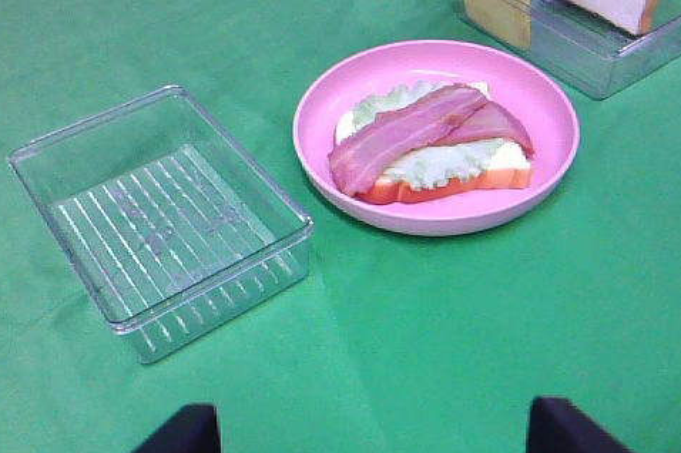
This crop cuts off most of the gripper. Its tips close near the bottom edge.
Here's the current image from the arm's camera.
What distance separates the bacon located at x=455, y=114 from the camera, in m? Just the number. 0.519
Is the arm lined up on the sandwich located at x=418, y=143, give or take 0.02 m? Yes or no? no
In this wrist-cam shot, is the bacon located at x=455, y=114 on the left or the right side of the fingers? right
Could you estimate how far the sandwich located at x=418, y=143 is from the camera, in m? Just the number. 0.509
